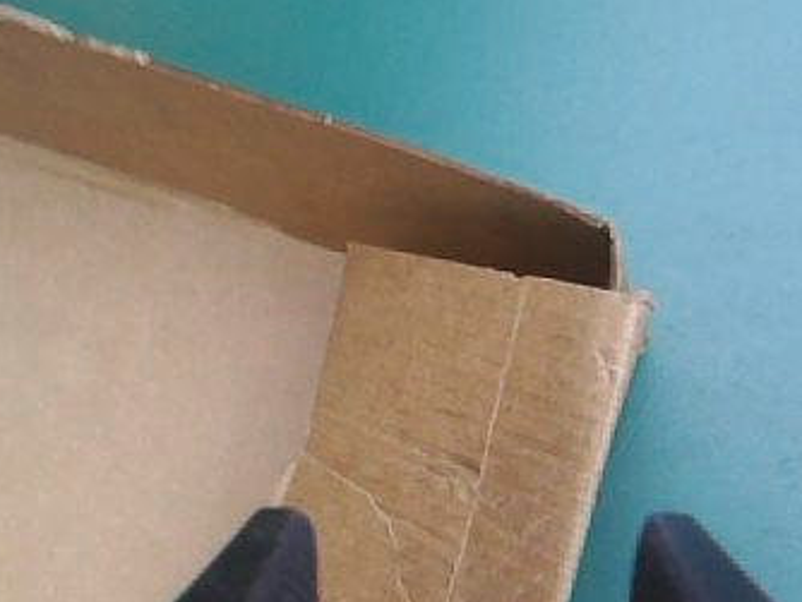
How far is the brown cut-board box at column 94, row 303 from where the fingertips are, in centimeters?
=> roughly 26.7 cm
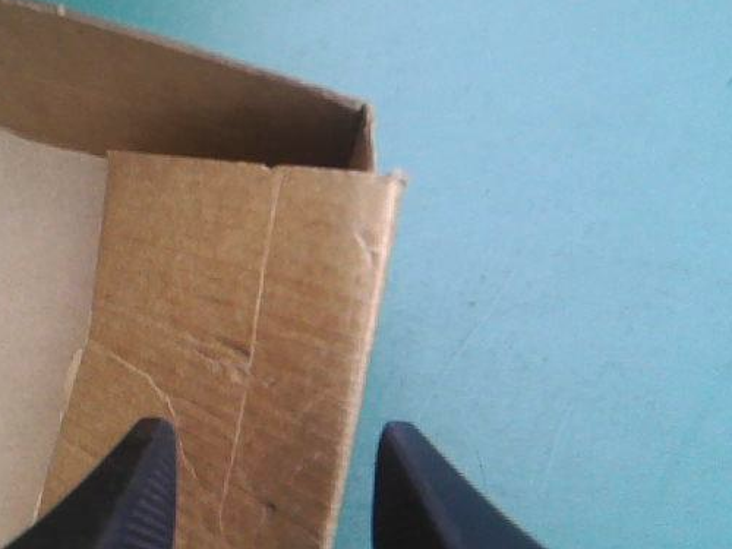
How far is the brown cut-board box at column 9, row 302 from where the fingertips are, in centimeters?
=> roughly 15.6 cm
